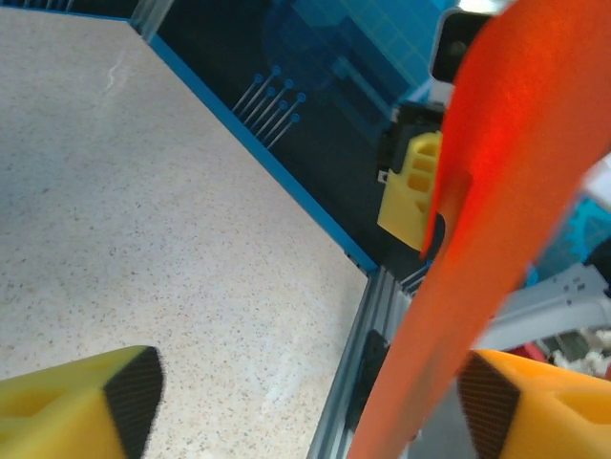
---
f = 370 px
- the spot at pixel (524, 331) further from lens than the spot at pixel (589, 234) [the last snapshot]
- no
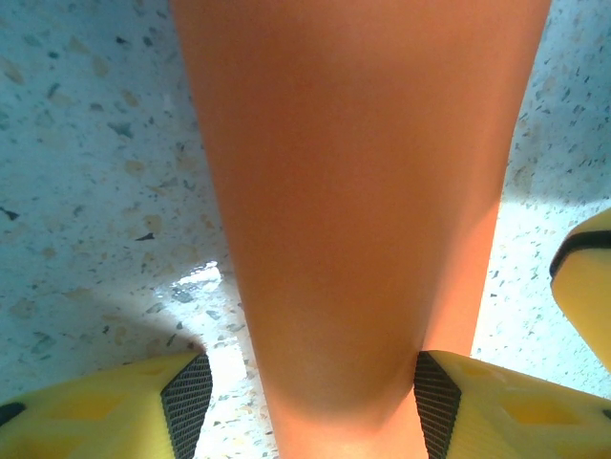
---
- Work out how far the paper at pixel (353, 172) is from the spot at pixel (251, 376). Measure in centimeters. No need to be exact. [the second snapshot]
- 6 cm
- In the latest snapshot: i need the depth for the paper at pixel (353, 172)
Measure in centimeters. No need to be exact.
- 8 cm
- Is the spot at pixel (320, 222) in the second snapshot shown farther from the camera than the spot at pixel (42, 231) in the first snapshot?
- no
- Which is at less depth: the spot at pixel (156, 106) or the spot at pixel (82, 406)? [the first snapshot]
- the spot at pixel (82, 406)
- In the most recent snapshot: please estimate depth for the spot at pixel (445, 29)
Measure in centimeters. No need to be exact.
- 7 cm
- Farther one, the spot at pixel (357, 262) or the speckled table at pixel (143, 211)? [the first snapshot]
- the spot at pixel (357, 262)
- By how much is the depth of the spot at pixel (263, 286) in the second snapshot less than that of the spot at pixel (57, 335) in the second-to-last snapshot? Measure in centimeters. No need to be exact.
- 24 cm
